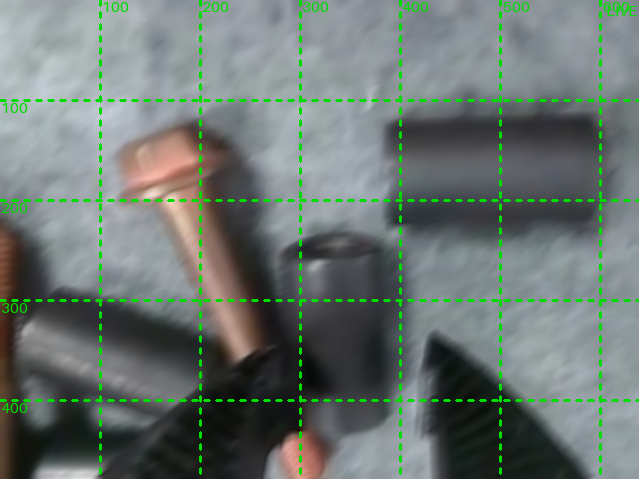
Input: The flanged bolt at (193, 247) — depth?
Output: 118 mm
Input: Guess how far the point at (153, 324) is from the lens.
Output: 129 mm
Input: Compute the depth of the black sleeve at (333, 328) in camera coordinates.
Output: 115 mm
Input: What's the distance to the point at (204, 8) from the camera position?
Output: 120 mm
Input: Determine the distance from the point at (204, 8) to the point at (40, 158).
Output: 43 mm
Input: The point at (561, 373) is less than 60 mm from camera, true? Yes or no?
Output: No
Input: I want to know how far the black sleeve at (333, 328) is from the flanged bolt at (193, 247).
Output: 28 mm
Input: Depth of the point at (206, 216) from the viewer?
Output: 116 mm
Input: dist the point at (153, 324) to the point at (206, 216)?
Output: 26 mm
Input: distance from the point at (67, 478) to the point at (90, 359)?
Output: 28 mm
